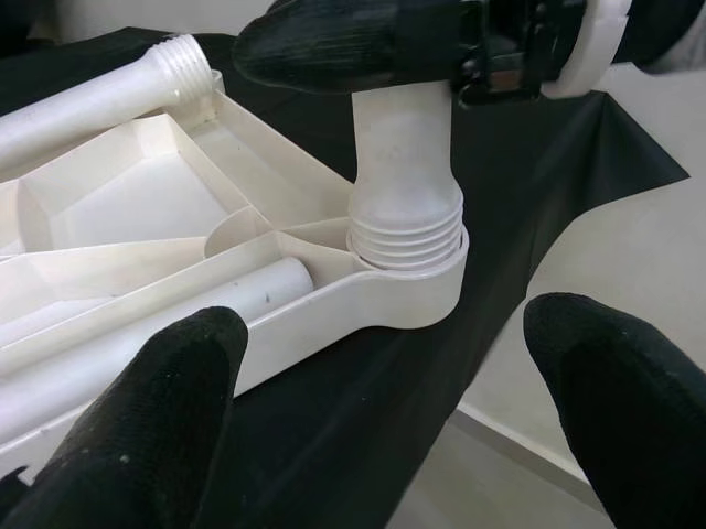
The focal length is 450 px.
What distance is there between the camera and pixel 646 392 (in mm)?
66

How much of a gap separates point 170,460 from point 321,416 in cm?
13.2

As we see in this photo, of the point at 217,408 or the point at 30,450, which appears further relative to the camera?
the point at 30,450

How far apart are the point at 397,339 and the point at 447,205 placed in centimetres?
7.0

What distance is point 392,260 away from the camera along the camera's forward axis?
0.654ft

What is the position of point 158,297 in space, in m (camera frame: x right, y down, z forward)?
(-0.091, 0.014, 0.205)

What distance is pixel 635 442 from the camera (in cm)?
6.9

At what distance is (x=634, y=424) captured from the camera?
69mm

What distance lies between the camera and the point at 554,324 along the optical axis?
9.1cm

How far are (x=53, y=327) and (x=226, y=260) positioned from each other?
78 mm

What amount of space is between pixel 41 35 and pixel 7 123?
80.1 centimetres

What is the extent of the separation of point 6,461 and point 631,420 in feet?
0.565

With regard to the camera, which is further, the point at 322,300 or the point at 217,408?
the point at 322,300

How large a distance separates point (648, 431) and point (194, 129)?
388mm

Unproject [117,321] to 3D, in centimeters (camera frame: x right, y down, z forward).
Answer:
(-10.6, 2.4, 19.8)

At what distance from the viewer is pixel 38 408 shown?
15.7cm

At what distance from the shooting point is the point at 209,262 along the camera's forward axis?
21.5 centimetres

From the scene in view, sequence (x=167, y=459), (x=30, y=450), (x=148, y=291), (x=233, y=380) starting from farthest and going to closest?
(x=148, y=291) > (x=30, y=450) > (x=233, y=380) > (x=167, y=459)

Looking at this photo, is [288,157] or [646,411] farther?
[288,157]

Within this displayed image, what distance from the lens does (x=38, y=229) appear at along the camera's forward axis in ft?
0.949

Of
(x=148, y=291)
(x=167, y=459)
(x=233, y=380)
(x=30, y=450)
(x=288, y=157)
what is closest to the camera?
(x=167, y=459)

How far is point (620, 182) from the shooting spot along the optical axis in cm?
42.3

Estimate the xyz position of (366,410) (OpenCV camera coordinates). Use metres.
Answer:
(0.005, 0.065, 0.200)
